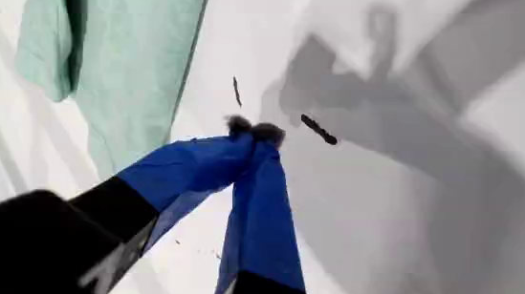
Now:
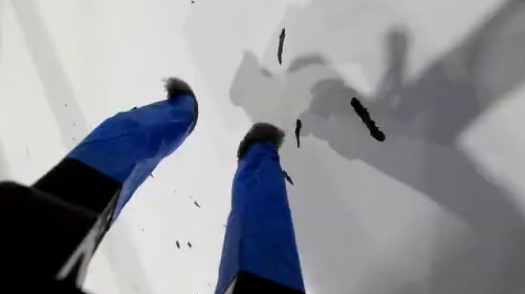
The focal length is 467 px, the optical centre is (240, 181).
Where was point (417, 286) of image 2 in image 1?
[413, 271]
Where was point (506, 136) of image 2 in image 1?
[425, 99]
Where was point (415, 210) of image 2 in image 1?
[383, 195]
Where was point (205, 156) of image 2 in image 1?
[211, 211]
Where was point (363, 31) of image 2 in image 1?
[291, 56]
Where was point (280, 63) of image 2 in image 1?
[242, 107]
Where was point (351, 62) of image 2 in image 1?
[291, 84]
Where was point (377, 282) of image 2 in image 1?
[379, 280]
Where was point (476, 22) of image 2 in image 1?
[366, 14]
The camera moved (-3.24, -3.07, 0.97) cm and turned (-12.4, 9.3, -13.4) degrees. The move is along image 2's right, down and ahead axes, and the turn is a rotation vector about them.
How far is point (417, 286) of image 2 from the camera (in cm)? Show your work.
In image 1: (413, 271)
Lens distortion: small
Corrected for the turn = (413, 271) rotated by (12.4, -9.3, 13.4) degrees = (316, 194)
Shift in x = 316 - 417 = -101 px
Pixels from centre = 316 - 240 = 76 px
Depth = (focal length · move right - pixels from centre · move ahead) / shift = (467 · (-3.24) - 76 · 0.97) / (-101) = (-1513.08 - 73.72) / (-101) = -1586.8 / (-101) = 15.7 cm
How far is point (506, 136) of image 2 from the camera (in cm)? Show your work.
In image 1: (425, 99)
Lens distortion: small
Corrected for the turn = (425, 99) rotated by (12.4, -9.3, 13.4) degrees = (375, 35)
Shift in x = 375 - 506 = -131 px
Pixels from centre = 375 - 240 = 135 px
Depth = (focal length · move right - pixels from centre · move ahead) / shift = (467 · (-3.24) - 135 · 0.97) / (-131) = (-1513.08 - 130.95) / (-131) = -1644.03 / (-131) = 12.5 cm
